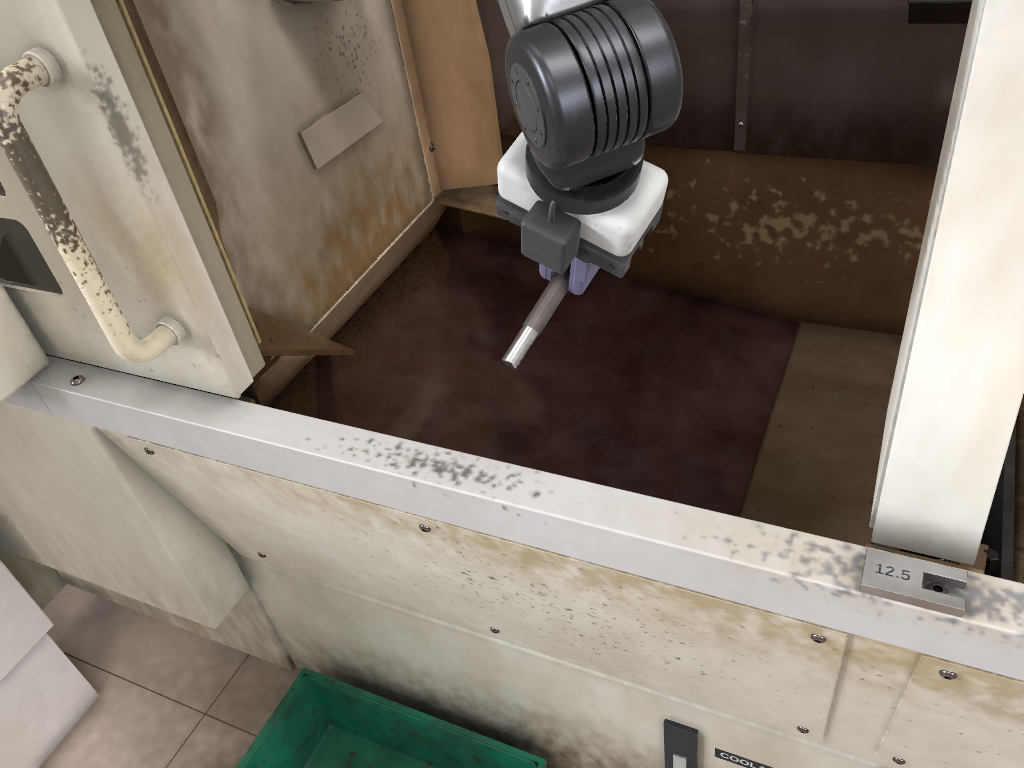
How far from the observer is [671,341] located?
1178 millimetres

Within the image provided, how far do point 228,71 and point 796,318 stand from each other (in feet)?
2.708

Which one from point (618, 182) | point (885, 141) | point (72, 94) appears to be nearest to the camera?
point (618, 182)

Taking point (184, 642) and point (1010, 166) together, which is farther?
point (184, 642)

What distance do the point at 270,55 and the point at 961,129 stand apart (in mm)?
622

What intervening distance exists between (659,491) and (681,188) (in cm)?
43.3

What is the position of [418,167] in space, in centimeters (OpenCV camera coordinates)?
(-11.9, -27.7, 107.1)

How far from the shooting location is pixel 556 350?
1163 millimetres

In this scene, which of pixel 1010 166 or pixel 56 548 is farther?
pixel 56 548

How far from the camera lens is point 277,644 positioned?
1337 millimetres

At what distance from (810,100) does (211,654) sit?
131.8 cm

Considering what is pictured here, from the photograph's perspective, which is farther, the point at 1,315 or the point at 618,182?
the point at 1,315

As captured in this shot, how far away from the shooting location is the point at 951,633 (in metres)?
0.509

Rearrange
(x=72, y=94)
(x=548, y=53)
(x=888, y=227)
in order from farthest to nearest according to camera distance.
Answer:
(x=888, y=227), (x=72, y=94), (x=548, y=53)

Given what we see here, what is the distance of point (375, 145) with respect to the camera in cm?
97.9

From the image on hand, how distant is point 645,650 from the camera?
2.746 feet

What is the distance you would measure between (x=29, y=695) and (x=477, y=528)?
108.4 cm

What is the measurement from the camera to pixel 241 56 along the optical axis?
767mm

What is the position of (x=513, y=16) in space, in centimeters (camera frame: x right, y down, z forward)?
(0.1, -19.1, 43.6)

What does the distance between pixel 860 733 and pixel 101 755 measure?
3.930ft

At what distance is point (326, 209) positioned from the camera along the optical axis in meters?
0.917

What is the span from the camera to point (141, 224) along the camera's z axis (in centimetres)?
64.6

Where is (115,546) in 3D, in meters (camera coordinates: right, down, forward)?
(-0.534, 0.219, 1.130)
